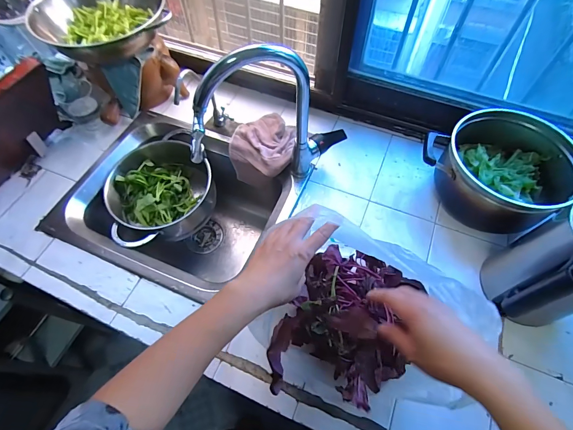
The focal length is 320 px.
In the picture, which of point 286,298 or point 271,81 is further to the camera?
point 271,81

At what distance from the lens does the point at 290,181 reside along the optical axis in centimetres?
76.4

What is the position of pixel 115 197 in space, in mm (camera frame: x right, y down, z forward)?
(-417, -43, 784)

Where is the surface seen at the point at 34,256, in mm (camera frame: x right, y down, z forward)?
(-524, 86, 669)

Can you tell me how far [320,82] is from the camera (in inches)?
31.78

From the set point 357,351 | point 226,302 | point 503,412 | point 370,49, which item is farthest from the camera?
point 370,49

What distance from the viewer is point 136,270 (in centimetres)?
64.8

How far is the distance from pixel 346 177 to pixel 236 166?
28.6cm

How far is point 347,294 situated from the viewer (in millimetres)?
537

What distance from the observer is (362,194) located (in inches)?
29.24

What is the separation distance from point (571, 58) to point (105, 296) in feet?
3.42

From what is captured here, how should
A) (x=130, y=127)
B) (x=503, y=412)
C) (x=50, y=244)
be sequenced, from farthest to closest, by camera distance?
(x=130, y=127) > (x=50, y=244) > (x=503, y=412)

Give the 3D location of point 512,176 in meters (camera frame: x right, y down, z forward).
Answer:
(0.473, -0.080, 0.671)

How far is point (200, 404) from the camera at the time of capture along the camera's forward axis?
117.6cm

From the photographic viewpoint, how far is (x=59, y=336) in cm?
101.8

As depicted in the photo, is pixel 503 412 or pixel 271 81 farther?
pixel 271 81

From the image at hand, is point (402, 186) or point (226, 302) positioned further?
point (402, 186)

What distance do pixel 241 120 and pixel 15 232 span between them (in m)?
0.58

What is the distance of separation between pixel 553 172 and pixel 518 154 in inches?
2.94

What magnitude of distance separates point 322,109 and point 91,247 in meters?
0.64

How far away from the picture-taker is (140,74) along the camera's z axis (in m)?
0.76

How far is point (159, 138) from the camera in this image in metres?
0.82

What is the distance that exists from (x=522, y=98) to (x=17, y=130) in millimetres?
1090
